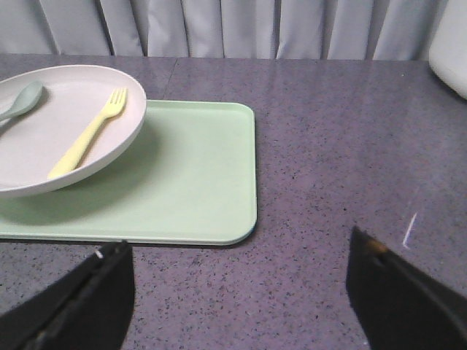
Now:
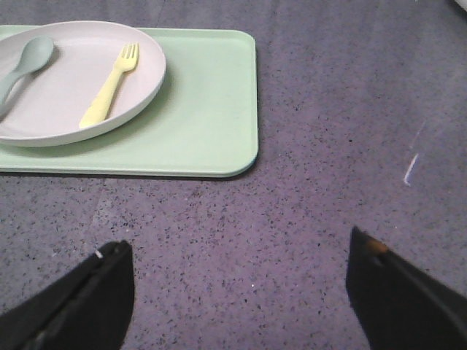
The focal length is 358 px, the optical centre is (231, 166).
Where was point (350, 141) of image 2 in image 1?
[345, 209]
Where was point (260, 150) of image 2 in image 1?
[259, 218]
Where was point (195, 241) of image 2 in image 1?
[194, 312]
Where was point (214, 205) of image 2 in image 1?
[213, 274]
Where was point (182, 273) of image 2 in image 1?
[181, 347]
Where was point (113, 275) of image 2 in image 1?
on the gripper
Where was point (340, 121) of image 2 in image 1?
[334, 190]
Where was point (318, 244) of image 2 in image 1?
[316, 316]
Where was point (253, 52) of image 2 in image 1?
[252, 123]
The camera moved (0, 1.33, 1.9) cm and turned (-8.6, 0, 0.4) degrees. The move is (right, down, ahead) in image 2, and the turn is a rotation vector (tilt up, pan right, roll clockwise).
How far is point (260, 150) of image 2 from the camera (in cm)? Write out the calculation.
In image 1: (259, 218)
Lens distortion: small
With the camera's turn undone = (259, 218) rotated by (8.6, 0, -0.4) degrees = (259, 164)
Parallax in y = 164 - 150 = 14 px
Pixels from centre = 164 - 166 = -2 px
Depth = (focal length * move down - pixels from centre * move ahead) / parallax = (358 * 1.33 - (-2) * 1.9) / 14 = (476.14 - (-3.8)) / 14 = 479.94 / 14 = 34.3 cm
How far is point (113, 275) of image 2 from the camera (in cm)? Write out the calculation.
In image 1: it moves with the camera, so can't triangulate
Estimated depth: about 10.0 cm
